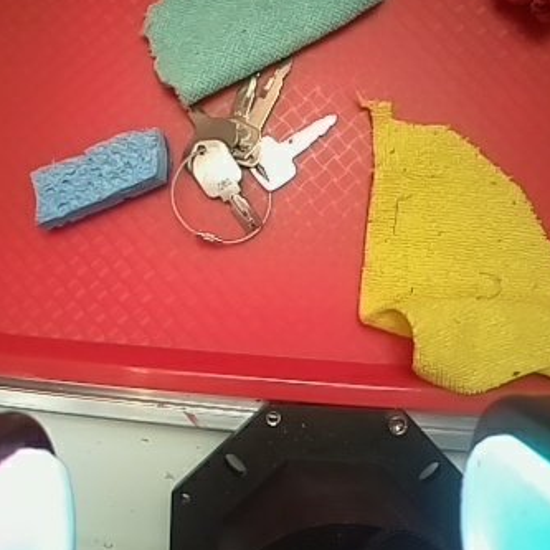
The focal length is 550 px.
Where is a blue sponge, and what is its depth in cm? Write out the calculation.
Pixel: (98, 175)
Endpoints: (35, 202), (169, 149)
Apparent size = √((169 − 35)² + (202 − 149)²) = 144 px
Physical size ≈ 7.3 cm
Depth = focal length × physical size / apparent size = 550 × 7.3 / 144 = 27.9 cm
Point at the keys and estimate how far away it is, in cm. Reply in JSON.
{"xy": [228, 164], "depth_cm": 27.8}
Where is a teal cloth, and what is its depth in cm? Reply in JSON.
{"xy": [263, 7], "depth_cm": 28.3}
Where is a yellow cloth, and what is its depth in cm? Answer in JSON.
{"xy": [474, 260], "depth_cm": 27.1}
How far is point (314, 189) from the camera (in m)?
0.28
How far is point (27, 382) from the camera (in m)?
0.28
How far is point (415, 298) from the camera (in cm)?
26.2
